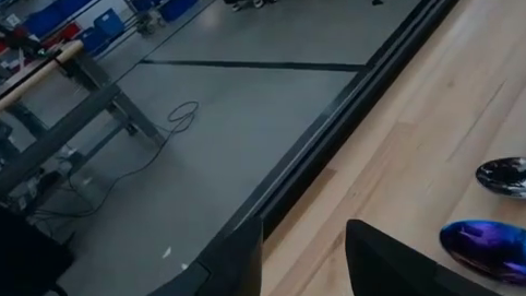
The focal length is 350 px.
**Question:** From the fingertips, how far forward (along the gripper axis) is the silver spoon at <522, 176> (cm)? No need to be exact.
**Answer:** Around 14 centimeters to go.

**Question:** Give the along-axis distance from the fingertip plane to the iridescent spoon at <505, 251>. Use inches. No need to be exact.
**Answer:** Looks like 3 inches.

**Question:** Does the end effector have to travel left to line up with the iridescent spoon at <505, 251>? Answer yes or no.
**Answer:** No.

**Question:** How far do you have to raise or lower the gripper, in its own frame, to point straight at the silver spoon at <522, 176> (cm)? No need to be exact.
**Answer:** It's 3 centimeters down in the gripper's frame.

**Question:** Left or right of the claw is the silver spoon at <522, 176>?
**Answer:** The silver spoon at <522, 176>? right.

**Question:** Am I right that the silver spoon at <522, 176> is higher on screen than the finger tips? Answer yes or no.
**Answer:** Yes.

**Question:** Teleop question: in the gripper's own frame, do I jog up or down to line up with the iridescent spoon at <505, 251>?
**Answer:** The gripper should go down.

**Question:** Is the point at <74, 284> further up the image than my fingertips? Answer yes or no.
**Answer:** No.

